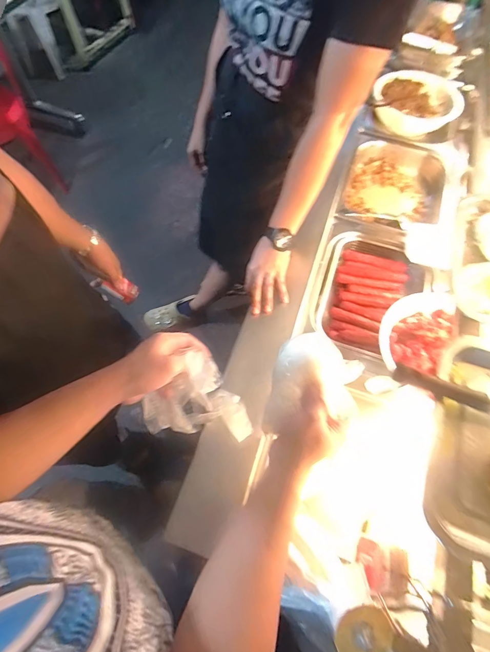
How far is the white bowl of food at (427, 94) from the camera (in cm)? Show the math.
Opposite edges: (372, 102), (464, 102)
True size ≈ 27.3 cm
Apparent size = 464 - 372 = 92 px
Focal length ≈ 340 px
Depth = focal length × true size / apparent size = 340 × 27.3 / 92 = 100.9 cm
